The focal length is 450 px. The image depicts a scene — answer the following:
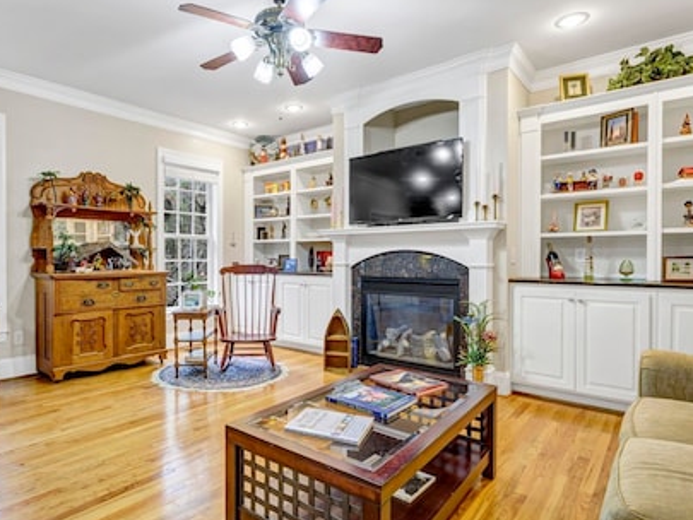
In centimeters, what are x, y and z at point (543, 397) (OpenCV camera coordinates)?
(148, 106, 359)

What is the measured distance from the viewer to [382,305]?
428 cm

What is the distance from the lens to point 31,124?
3788 mm

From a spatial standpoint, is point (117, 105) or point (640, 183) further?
point (117, 105)

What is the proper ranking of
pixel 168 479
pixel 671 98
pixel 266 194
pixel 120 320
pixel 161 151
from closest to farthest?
pixel 168 479
pixel 671 98
pixel 120 320
pixel 161 151
pixel 266 194

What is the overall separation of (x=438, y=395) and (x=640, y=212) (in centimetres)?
260

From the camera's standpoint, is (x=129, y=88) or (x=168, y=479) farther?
(x=129, y=88)

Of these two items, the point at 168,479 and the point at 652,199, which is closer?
the point at 168,479

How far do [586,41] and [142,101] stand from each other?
391cm

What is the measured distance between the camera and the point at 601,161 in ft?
12.7

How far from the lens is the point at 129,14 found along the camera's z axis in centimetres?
279

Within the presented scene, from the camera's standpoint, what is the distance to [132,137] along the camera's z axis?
4558 mm

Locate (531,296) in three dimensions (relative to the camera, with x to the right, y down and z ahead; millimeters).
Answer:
(1387, 285, 3585)

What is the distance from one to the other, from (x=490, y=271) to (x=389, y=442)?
2.25 metres

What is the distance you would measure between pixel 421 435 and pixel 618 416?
89.1 inches

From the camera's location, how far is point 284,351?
5086 mm

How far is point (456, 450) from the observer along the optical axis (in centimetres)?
222

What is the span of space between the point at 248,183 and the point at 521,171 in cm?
337

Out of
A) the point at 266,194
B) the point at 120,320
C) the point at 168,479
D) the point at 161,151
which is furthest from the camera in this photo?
the point at 266,194

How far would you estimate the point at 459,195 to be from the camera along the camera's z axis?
146 inches

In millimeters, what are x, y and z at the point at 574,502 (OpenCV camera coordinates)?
(984, 1066, 2061)

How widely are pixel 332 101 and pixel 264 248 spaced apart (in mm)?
2293

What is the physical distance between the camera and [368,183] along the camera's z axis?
4.18 metres
